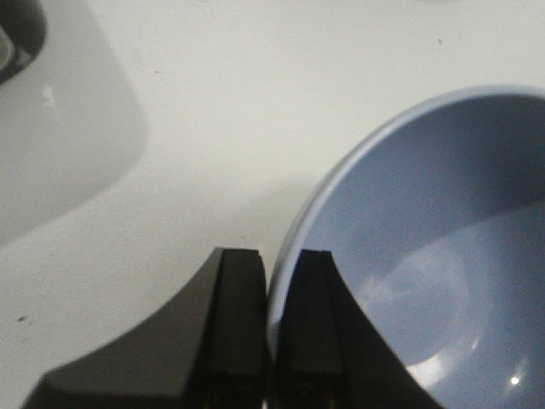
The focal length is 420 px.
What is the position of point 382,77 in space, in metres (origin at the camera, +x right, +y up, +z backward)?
(0.093, 0.091, -0.356)

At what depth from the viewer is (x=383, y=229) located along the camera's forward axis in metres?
0.156

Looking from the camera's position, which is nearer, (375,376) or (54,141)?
(375,376)

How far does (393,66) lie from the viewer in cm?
36.1

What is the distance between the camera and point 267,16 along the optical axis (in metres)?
0.348

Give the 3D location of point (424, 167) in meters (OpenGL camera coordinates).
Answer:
(0.053, 0.006, -0.146)

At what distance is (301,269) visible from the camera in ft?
0.340

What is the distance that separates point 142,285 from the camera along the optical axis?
10.95 inches

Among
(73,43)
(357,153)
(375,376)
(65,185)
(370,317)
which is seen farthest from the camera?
(73,43)

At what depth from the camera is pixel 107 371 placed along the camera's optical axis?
6.4 centimetres

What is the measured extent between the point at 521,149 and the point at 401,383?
0.107m

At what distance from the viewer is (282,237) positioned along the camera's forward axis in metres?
0.305

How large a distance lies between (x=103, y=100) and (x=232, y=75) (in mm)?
98

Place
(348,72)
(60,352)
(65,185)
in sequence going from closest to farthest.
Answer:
(60,352)
(65,185)
(348,72)

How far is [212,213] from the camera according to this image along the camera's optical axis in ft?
0.981

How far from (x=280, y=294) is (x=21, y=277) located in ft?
0.770

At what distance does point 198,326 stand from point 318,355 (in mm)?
22

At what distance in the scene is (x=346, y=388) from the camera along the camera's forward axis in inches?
2.71

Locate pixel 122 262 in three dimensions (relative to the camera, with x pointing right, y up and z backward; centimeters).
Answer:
(-10.0, -5.1, -27.9)

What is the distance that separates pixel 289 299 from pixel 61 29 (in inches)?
11.96

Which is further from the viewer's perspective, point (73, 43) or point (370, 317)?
point (73, 43)

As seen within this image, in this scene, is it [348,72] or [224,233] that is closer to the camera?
[224,233]

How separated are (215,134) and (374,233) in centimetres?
18.7
